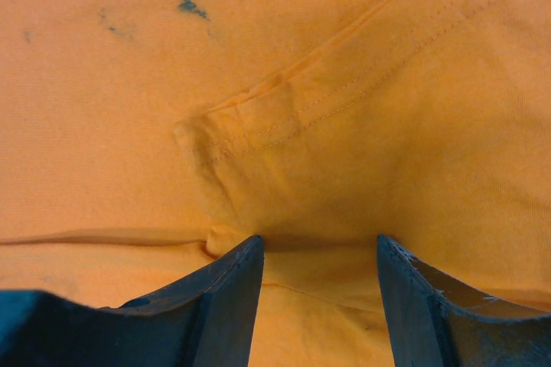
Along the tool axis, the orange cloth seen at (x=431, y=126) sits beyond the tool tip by 2 centimeters.
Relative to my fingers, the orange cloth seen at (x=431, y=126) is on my right.
